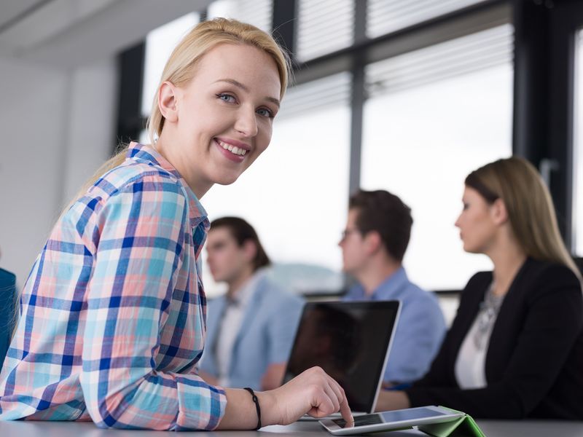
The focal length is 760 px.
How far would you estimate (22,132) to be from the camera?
6406 millimetres

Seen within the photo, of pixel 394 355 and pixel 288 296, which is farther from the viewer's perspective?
pixel 288 296

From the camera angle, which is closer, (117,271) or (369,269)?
(117,271)

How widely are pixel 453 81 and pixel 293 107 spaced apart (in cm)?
145

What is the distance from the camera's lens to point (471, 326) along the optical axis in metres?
2.34

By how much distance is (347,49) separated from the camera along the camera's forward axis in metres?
4.97

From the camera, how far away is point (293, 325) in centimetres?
357

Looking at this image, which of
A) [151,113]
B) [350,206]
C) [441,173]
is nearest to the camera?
[151,113]

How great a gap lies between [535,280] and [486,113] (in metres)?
2.17

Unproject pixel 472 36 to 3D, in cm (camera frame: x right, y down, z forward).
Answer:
(103, -104, 430)

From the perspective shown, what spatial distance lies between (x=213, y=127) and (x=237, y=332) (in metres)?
2.45

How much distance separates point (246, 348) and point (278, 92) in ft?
7.74

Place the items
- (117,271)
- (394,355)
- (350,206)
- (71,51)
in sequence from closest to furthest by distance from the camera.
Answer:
(117,271), (394,355), (350,206), (71,51)

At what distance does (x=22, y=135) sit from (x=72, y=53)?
86 cm

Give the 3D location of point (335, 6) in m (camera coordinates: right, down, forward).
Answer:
(0.29, -1.41, 5.04)

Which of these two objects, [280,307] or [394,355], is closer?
[394,355]

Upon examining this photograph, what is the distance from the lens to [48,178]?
21.4 feet

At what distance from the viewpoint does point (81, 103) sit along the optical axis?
21.9 ft

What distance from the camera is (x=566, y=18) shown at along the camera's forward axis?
3910mm

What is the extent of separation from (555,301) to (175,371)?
125 cm

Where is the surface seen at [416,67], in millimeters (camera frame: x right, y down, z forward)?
(768, -929, 4645)

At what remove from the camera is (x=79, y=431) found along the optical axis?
1.07 meters

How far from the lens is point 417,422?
1137 mm
